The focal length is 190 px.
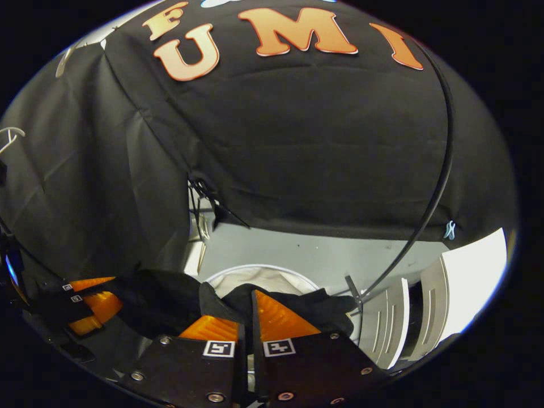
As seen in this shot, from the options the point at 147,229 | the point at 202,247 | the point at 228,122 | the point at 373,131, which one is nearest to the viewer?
the point at 373,131

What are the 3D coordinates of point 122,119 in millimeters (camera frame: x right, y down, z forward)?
(-748, -520, 599)

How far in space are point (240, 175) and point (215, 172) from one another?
15.5cm

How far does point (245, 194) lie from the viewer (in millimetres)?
1053

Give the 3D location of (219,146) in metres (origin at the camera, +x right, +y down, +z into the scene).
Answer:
(-0.250, -0.325, 0.826)

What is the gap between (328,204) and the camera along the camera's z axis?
98.6 centimetres

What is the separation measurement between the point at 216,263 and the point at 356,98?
1271 millimetres

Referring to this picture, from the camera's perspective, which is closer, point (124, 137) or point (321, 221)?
point (124, 137)

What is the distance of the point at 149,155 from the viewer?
30.31 inches

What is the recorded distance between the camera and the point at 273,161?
838 millimetres

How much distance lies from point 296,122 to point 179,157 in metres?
0.66

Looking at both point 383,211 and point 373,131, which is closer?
point 373,131

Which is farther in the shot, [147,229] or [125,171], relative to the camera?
[147,229]

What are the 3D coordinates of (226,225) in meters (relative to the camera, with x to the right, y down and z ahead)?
(-0.331, 0.184, 1.301)

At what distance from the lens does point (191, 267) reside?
1047 millimetres

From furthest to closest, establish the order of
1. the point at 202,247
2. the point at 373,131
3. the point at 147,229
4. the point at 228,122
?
the point at 202,247, the point at 147,229, the point at 228,122, the point at 373,131

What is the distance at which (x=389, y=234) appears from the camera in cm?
101.6

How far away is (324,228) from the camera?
112.2 centimetres

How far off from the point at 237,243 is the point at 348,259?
74.1 centimetres

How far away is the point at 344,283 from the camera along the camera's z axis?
904 mm

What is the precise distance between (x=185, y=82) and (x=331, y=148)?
2.367ft

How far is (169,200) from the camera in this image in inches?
36.96

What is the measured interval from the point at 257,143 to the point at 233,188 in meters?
0.38
